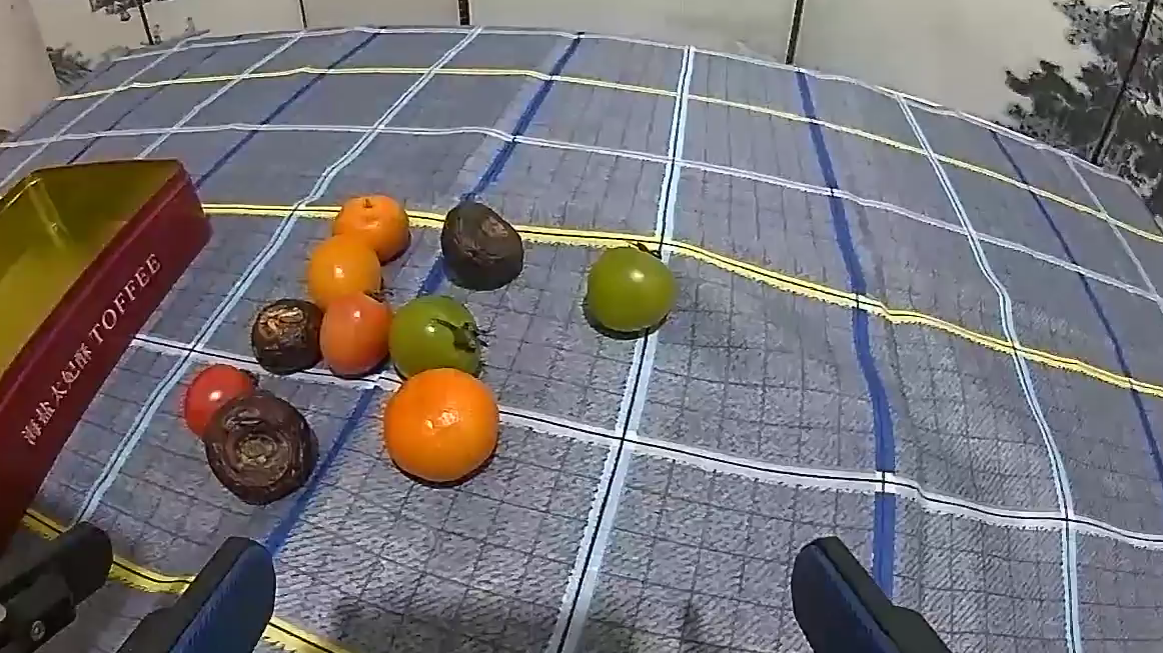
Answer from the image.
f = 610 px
Question: Confirm or deny: the big orange @ x=438, y=427 is wider than 17 mm.
Answer: Yes.

Question: Measure the red tomato @ x=222, y=382 to the big orange @ x=438, y=427, straight line. In millimetres, please.
Answer: 92 mm.

